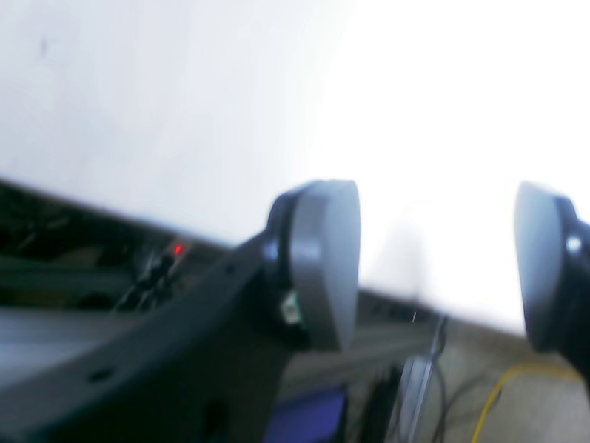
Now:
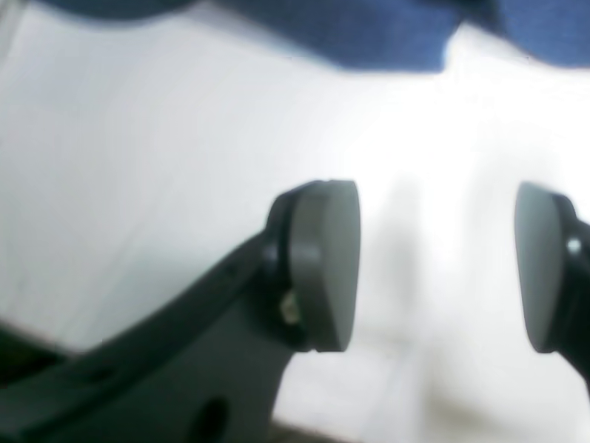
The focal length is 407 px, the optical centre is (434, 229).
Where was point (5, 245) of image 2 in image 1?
[73, 131]
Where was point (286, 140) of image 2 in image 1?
[337, 20]
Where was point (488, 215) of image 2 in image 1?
[538, 80]
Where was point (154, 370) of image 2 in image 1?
on the gripper
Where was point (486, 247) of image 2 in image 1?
[535, 111]
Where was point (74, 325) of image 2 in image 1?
[137, 199]
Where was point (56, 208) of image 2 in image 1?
[120, 95]
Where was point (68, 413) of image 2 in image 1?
on the gripper
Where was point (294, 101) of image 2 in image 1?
out of view
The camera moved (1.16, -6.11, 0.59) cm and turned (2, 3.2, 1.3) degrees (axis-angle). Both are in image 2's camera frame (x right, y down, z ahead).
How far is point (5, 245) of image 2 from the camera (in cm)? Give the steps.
In image 1: (73, 131)
Lens distortion: too large to triangulate
Estimated depth ≈ 25.0 cm
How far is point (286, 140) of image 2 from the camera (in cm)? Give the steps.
In image 1: (337, 20)
Lens distortion: small
Without the rotation = (337, 20) rotated by (-2, -3.2, -1.3) degrees = (310, 37)
Parallax in y = 37 − 140 = -103 px
Pixels from centre = 37 − 229 = -192 px
Depth = (focal length × move down − pixels from centre × move ahead) ÷ parallax = (407 × (-6.11) − (-192) × 0.59) ÷ (-103) = (-2486.77 − (-113.28)) ÷ (-103) = -2373.49 ÷ (-103) = 23.0 cm
